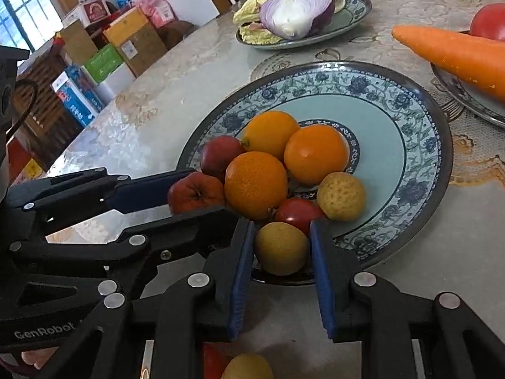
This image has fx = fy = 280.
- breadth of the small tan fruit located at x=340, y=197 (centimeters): 2.4
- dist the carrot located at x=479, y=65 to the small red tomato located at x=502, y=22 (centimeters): 6.3
